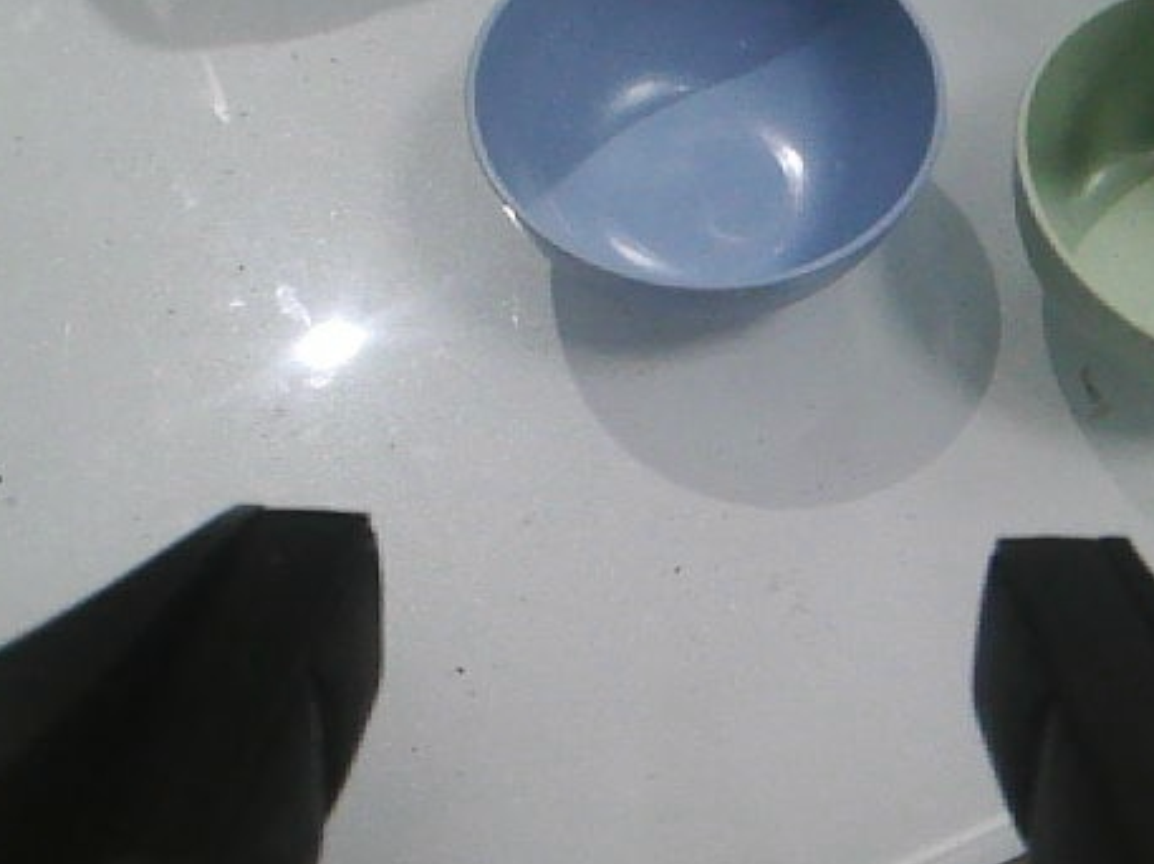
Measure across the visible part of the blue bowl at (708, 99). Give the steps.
Physical size ≈ 13.1 cm
Opposite edges: (470, 102), (940, 102)
Apparent size = 940 - 470 = 470 px
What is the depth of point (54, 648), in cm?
8.4
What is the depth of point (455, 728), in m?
0.32
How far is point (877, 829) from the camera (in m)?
0.31
